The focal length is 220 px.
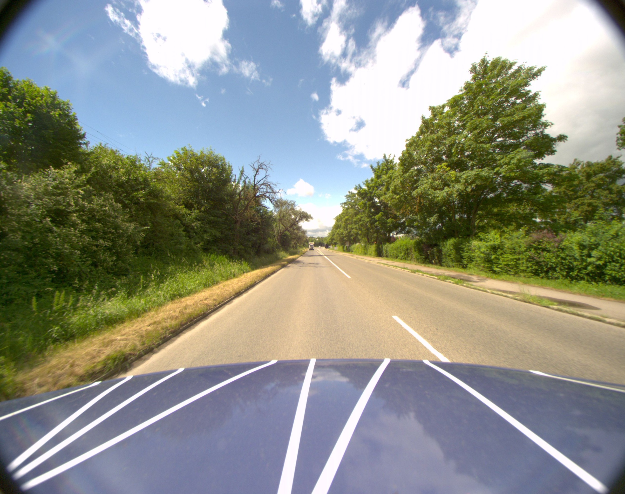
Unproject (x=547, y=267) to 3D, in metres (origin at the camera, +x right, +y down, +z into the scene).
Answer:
(9.57, 0.73, 8.98)

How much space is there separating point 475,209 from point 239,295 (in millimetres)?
17013

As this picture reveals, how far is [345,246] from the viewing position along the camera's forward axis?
69.3m

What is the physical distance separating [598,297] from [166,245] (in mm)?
16740

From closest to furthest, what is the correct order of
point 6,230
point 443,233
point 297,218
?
point 6,230 < point 443,233 < point 297,218

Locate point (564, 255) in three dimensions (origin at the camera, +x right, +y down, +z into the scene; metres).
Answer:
(9.57, 0.24, 8.37)

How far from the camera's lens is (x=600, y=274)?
296 inches

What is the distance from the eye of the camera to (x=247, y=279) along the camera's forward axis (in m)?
10.8

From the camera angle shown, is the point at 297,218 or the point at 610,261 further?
the point at 297,218

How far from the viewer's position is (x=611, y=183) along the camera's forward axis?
22.9m

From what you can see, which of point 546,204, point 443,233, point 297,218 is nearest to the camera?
point 546,204

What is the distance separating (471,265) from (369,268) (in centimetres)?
642

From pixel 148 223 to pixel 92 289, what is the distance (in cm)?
508

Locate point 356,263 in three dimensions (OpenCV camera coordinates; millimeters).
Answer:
(4231, 1405, 21994)

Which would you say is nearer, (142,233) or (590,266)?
(590,266)

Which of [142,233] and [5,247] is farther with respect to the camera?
[142,233]

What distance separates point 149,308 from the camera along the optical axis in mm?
5991

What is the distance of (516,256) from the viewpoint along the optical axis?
34.4 feet

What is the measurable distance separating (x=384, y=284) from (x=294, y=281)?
431 cm

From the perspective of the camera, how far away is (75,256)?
6430 millimetres

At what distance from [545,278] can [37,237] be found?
1719 centimetres

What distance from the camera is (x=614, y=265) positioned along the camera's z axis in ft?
23.5

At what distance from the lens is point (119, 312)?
5069 millimetres
